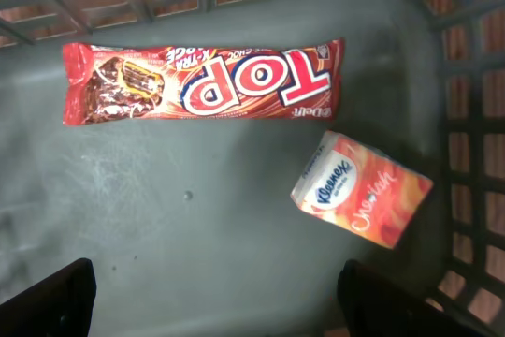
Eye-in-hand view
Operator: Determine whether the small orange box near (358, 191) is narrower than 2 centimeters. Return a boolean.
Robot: false
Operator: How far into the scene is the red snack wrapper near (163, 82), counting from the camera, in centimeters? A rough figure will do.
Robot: roughly 19 centimeters
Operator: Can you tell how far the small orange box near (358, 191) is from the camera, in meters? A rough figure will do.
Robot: roughly 0.19 meters
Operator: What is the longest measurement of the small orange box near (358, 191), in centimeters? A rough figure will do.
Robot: roughly 7 centimeters
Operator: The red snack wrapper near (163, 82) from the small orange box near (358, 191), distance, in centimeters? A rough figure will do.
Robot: roughly 14 centimeters
